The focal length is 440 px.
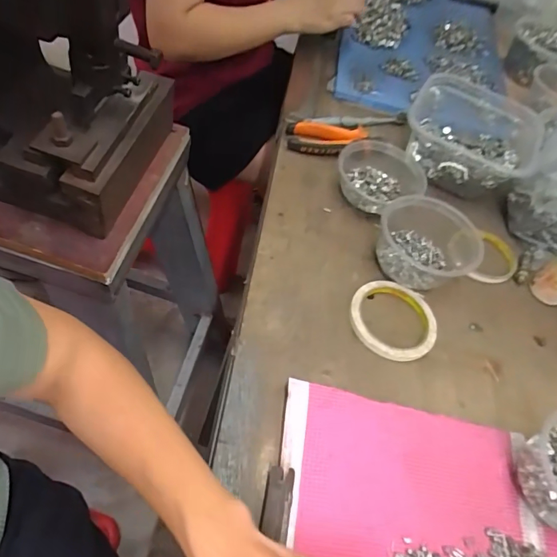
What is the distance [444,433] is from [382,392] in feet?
0.215

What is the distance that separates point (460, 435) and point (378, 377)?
90 millimetres

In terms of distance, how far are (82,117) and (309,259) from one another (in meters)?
0.303

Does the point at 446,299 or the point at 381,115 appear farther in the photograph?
the point at 381,115

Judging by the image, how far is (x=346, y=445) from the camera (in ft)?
1.336

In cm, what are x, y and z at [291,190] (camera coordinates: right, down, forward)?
(1.4, -11.5, 60.4)

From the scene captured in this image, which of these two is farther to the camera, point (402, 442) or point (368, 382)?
point (368, 382)

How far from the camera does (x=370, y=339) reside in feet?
1.608

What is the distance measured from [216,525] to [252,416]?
0.133m

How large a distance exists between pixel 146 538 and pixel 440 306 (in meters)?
0.800

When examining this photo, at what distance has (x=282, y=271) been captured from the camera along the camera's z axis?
52.3 cm

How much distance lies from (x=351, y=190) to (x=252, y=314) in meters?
0.230

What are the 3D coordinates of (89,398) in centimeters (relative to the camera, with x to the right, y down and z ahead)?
(-14.4, 9.2, 31.7)

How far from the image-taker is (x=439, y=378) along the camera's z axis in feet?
1.593

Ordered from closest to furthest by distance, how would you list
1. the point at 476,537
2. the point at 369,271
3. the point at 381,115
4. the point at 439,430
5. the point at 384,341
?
the point at 476,537 → the point at 439,430 → the point at 384,341 → the point at 369,271 → the point at 381,115

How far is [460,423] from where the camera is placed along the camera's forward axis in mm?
449

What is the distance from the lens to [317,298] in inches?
19.96

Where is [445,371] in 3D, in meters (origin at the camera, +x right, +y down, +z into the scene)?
(0.176, 0.102, 0.495)

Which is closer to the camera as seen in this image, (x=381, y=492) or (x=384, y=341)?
(x=381, y=492)

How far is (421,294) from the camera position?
54.2 centimetres

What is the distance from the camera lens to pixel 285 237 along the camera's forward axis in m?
0.557

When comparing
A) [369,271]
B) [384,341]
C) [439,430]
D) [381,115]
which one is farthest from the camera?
[381,115]

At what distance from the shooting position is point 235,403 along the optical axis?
0.416 meters
